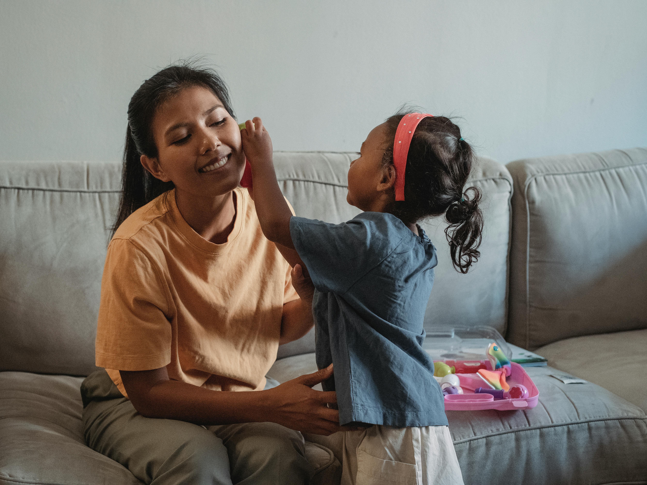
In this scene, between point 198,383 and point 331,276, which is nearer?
point 331,276

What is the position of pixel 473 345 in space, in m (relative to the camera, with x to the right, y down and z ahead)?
(0.45, 0.31, 1.70)

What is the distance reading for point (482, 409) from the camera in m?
1.29

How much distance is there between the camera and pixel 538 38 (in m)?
2.25

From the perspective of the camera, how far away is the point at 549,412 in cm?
131

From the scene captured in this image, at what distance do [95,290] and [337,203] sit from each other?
2.36ft

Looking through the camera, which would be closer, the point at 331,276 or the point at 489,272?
the point at 331,276

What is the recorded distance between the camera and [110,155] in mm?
1815

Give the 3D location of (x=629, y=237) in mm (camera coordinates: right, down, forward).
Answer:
(1024, -18, 1894)

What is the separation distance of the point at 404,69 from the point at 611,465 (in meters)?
1.44

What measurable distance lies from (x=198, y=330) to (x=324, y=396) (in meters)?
0.29

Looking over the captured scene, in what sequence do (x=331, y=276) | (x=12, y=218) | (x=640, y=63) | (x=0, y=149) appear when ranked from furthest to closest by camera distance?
(x=640, y=63)
(x=0, y=149)
(x=12, y=218)
(x=331, y=276)

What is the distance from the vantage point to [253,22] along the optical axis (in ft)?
6.13

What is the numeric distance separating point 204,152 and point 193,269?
246 mm

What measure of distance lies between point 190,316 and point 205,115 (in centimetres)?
39

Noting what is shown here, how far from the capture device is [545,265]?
6.02 feet

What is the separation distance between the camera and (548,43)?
2.27 m

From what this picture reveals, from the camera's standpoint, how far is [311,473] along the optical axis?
3.48 feet

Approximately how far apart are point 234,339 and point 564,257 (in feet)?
3.90

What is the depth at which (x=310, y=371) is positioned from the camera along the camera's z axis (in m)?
1.49

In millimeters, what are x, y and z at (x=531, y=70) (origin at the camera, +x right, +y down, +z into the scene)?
(835, -693, 2268)

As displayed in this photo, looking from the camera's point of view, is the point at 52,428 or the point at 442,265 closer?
the point at 52,428

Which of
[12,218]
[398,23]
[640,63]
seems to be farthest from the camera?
[640,63]
